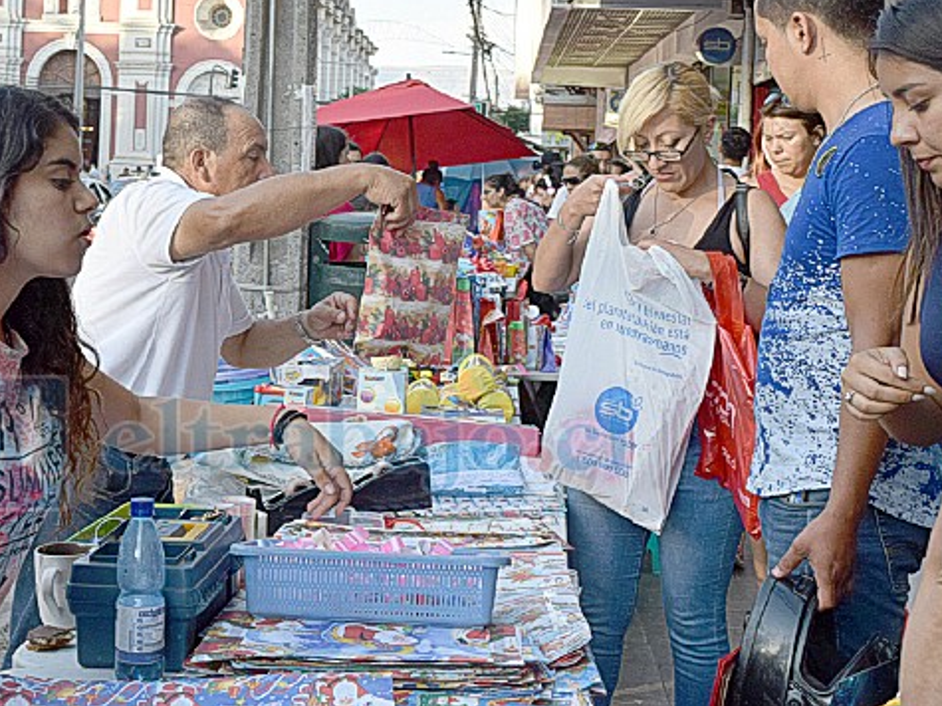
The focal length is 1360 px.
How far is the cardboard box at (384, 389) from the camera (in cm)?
439.5
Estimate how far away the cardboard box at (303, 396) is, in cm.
465.8
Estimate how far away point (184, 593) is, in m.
2.291
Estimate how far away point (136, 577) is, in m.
2.189
